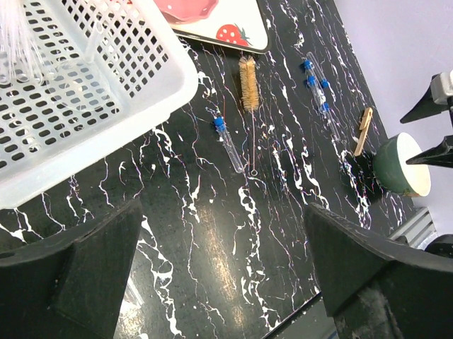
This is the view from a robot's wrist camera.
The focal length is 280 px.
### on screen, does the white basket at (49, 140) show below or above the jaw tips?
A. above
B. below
A. above

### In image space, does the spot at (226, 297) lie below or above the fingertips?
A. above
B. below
B. below

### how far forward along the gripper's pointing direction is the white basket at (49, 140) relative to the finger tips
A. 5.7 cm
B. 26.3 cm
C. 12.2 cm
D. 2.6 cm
C. 12.2 cm

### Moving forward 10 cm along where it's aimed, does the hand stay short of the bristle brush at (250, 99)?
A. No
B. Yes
B. Yes

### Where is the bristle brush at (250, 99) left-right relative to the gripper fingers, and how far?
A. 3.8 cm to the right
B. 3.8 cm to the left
A. 3.8 cm to the right

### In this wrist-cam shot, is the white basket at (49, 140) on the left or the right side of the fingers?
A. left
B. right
A. left

